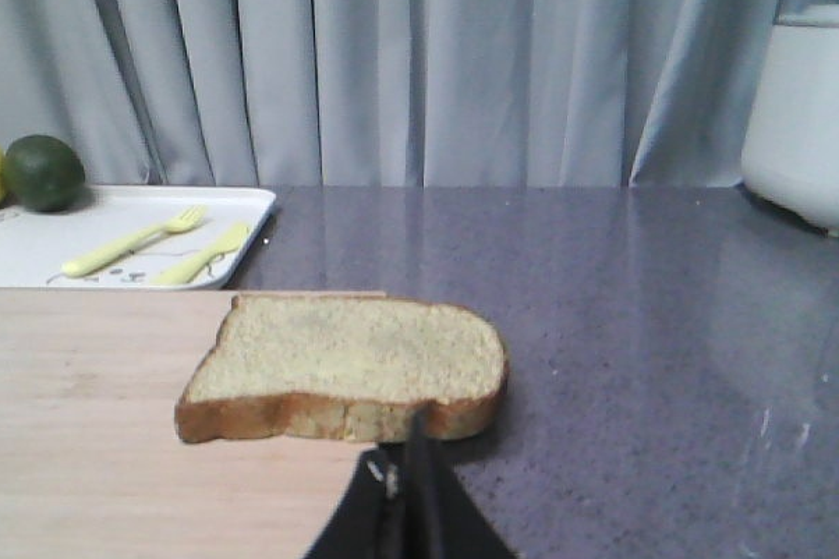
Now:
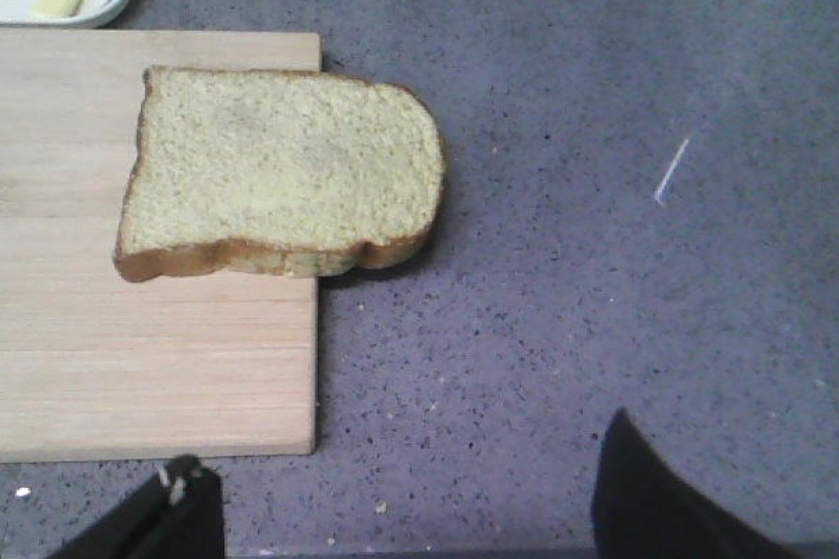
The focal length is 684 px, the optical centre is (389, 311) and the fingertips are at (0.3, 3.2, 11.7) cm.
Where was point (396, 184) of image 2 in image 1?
[460, 364]
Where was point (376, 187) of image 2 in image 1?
[440, 364]
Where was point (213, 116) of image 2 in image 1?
[289, 320]
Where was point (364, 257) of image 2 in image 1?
[429, 420]
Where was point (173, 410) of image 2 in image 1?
[207, 551]
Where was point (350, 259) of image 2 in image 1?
[414, 416]
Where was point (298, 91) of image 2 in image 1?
[367, 307]
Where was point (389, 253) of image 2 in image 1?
[455, 414]
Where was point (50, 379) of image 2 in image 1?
[80, 520]
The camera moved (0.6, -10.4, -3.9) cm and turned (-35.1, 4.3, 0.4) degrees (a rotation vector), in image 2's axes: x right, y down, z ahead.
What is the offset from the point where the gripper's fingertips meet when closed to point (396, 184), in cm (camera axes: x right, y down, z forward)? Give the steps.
In image 1: (460, 364)
Lens distortion: small
Without the rotation = (460, 364) rotated by (35.1, -4.3, -0.4) degrees = (413, -94)
Shift in y = -94 - 184 = -278 px
Pixels from centre = -94 - 311 = -405 px
Depth = (focal length × move down - pixels from centre × move ahead) / shift = (684 × (-10.4) - (-405) × (-3.9)) / (-278) = (-7113.6 - 1579.5) / (-278) = -8693.1 / (-278) = 31.3 cm
Right of the camera = (x - centre x) × depth / focal length = (396 - 389) × 31.3 / 684 = 0.3 cm
Down from the camera = (y - centre y) × depth / focal length = (184 - 311) × 31.3 / 684 = -5.8 cm
From the fingertips = (right, down, depth) - fingertips = (0.3, -5.8, 31.3) - (0.3, 3.2, 11.7) = (0.0, -9.0, 19.6) cm
Between the fingers? no
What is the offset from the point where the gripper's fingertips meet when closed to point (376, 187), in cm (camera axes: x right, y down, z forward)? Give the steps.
In image 1: (440, 364)
Lens distortion: small
Without the rotation = (440, 364) rotated by (35.1, -4.3, -0.4) degrees = (390, -95)
Shift in y = -95 - 187 = -282 px
Pixels from centre = -95 - 311 = -406 px
Depth = (focal length × move down - pixels from centre × move ahead) / shift = (684 × (-10.4) - (-406) × (-3.9)) / (-282) = (-7113.6 - 1583.4) / (-282) = -8697 / (-282) = 30.8 cm
Right of the camera = (x - centre x) × depth / focal length = (376 - 389) × 30.8 / 684 = -0.6 cm
Down from the camera = (y - centre y) × depth / focal length = (187 - 311) × 30.8 / 684 = -5.6 cm
From the fingertips = (right, down, depth) - fingertips = (-0.6, -5.6, 30.8) - (0.3, 3.2, 11.7) = (-0.9, -8.8, 19.1) cm
Between the fingers? no
